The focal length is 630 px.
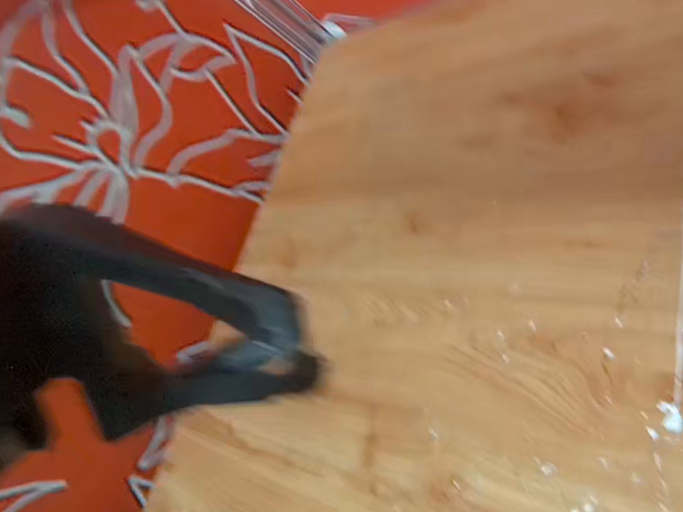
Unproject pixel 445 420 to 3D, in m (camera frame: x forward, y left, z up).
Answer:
(0.439, -0.075, -0.110)

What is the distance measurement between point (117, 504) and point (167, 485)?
0.082 m

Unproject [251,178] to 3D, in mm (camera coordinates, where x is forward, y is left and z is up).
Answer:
(854, 99, 89)

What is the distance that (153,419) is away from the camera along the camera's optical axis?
20.9 cm

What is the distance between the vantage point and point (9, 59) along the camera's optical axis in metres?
0.719

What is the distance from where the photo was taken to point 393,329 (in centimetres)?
52.4

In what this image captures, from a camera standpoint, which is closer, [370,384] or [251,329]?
[251,329]

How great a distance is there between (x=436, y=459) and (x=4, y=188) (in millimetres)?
506

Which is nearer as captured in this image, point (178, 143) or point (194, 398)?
point (194, 398)

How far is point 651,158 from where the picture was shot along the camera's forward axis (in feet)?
1.258

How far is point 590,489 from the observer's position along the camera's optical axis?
33.0cm

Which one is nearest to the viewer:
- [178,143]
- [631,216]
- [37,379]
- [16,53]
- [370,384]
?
[37,379]

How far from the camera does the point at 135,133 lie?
30.74 inches

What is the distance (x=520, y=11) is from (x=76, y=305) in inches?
19.00

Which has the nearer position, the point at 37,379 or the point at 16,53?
the point at 37,379

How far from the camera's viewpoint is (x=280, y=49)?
2.890 feet

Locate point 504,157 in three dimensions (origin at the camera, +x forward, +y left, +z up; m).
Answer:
(0.500, -0.134, 0.075)

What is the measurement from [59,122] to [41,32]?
8.2 centimetres

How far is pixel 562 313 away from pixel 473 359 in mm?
77

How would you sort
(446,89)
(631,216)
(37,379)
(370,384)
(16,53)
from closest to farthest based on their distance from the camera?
1. (37,379)
2. (631,216)
3. (370,384)
4. (446,89)
5. (16,53)

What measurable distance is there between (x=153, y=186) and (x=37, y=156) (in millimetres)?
110

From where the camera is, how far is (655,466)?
1.000 ft

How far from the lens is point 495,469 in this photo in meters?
0.388
